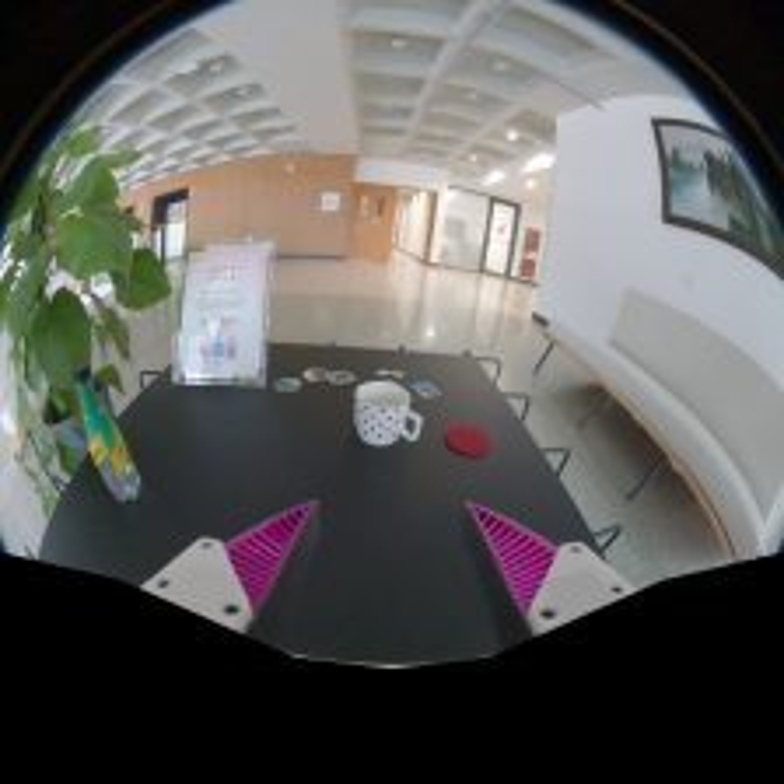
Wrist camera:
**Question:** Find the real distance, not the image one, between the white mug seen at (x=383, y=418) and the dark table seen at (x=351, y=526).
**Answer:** 18.5 centimetres

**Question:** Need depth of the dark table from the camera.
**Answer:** 36.5 centimetres

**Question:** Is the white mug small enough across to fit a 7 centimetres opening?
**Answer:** No

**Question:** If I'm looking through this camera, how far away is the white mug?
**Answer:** 49.0 centimetres

